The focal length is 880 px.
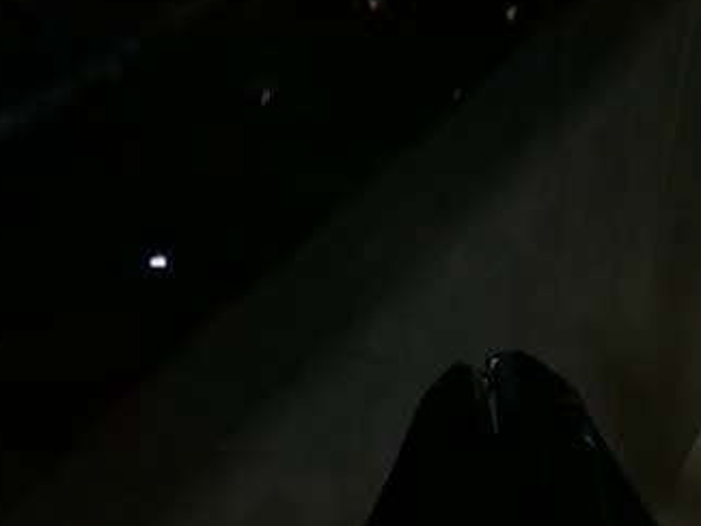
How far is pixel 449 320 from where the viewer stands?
25.9cm

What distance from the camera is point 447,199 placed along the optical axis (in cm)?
22.5

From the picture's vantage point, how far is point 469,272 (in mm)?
258

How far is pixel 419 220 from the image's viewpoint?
21.5 cm

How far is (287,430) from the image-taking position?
0.196 metres

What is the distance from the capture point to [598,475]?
0.260 ft

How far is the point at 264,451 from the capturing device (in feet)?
0.624

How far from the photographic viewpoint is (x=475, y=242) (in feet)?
0.834
